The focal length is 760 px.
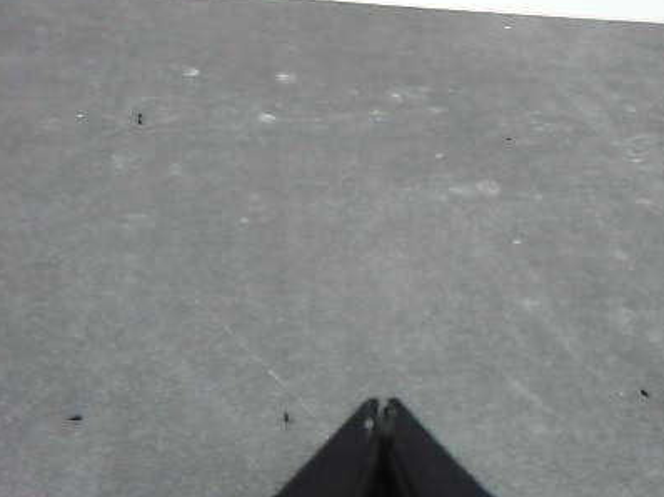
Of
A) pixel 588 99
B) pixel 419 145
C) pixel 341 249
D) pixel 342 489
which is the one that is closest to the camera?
pixel 342 489

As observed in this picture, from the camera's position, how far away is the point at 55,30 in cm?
57.8

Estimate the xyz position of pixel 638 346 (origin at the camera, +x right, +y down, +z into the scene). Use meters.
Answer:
(0.135, 0.043, 0.326)

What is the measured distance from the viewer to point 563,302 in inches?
13.72

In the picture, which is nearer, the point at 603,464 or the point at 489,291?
the point at 603,464

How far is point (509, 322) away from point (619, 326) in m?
0.052

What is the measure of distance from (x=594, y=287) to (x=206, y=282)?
185 millimetres

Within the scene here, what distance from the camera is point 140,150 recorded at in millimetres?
435

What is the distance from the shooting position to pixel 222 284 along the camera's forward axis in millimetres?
340

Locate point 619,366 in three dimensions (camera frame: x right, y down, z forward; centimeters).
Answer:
(12.2, 5.0, 31.4)

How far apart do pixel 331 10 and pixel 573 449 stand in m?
0.513

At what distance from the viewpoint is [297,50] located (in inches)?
23.41

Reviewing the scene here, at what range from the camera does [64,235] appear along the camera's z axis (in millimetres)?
360

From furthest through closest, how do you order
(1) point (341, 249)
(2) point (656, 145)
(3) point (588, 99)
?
(3) point (588, 99), (2) point (656, 145), (1) point (341, 249)

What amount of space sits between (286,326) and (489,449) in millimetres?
99

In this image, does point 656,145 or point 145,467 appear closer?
point 145,467

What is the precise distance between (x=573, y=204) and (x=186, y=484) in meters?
0.279

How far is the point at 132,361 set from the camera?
0.294m

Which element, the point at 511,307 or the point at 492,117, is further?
the point at 492,117

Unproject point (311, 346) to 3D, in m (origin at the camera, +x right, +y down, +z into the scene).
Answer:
(-0.008, 0.040, 0.310)

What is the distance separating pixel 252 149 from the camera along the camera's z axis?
449mm

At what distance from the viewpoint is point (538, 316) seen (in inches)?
13.31

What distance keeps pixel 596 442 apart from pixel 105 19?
19.62 inches
